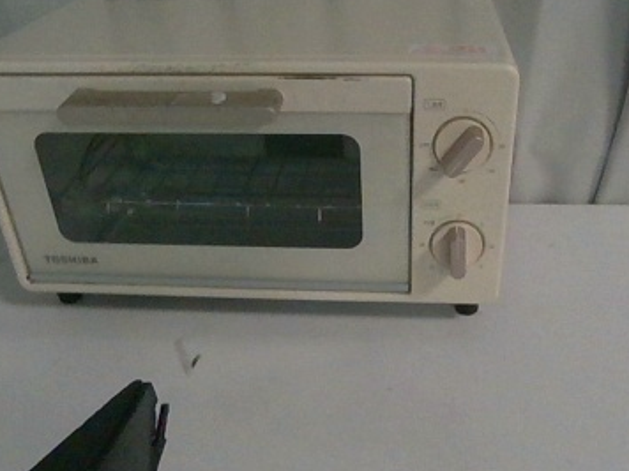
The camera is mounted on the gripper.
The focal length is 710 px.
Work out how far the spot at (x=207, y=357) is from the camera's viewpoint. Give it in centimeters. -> Roughly 50.4 cm.
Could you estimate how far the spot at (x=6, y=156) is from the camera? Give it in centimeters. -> Roughly 46.9 cm.
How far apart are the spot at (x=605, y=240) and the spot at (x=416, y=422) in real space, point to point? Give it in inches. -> Roughly 11.8 in.
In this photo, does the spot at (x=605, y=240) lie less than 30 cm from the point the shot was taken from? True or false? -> False.
